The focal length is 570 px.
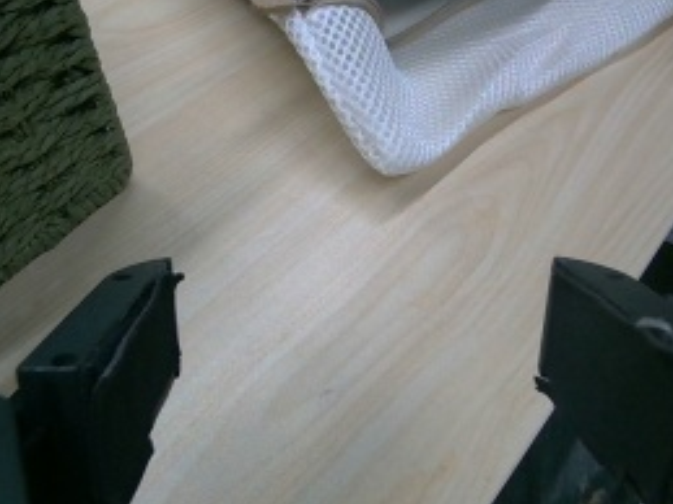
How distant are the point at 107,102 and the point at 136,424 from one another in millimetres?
139

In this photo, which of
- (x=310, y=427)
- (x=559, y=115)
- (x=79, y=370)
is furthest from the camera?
(x=559, y=115)

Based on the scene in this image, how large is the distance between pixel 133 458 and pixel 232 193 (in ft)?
0.508

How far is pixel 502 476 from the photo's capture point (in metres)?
0.176

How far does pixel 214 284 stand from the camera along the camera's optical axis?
201 millimetres

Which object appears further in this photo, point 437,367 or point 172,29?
point 172,29

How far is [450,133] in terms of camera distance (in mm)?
237

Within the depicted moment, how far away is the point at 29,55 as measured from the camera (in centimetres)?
15.3

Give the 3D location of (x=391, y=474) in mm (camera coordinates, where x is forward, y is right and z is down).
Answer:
(172, 16, 68)

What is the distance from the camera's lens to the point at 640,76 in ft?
0.948

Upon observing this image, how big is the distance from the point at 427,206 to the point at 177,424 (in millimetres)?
125

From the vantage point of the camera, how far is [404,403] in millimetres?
185

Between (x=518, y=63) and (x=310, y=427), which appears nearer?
(x=310, y=427)

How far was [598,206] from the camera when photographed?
239 millimetres

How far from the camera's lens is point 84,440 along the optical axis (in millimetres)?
66

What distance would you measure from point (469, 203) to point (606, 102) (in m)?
0.102

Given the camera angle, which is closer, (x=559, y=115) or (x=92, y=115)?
(x=92, y=115)

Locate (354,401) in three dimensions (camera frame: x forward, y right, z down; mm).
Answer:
(184, 6, 49)

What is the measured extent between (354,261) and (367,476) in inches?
3.02

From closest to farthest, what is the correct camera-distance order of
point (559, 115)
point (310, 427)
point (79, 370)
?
point (79, 370) → point (310, 427) → point (559, 115)

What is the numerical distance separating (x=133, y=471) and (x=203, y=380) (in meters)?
0.105

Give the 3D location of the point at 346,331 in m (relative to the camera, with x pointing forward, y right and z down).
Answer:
(0.197, 0.003, 0.028)

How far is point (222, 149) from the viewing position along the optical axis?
9.24 inches
